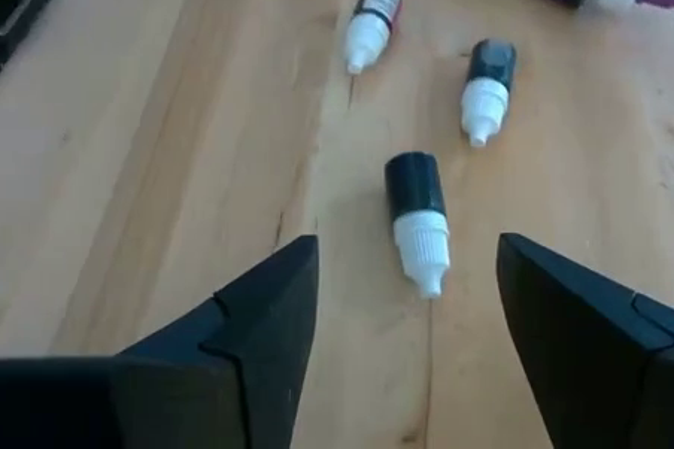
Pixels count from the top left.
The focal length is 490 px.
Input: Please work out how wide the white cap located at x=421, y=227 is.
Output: About 1.4 centimetres.
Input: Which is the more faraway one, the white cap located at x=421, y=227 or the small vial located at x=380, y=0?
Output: The small vial.
